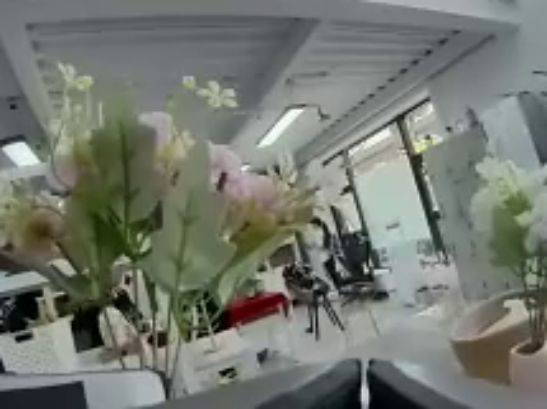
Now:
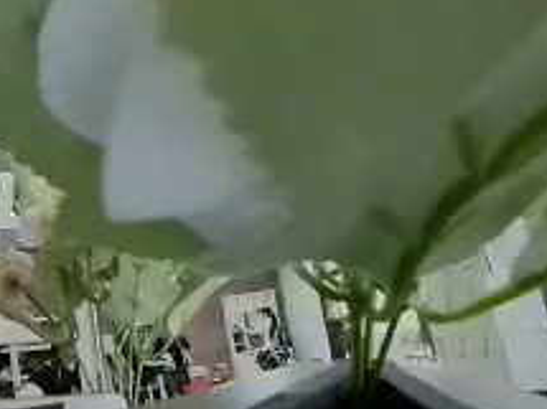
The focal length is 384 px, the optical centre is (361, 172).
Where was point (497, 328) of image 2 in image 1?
hidden
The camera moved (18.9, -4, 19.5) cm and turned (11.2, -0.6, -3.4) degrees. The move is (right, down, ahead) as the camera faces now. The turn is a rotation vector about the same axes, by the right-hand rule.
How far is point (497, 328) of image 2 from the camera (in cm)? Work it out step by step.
Same point in image 1: hidden, so can't triangulate
Depth by eye ≈ 311.7 cm
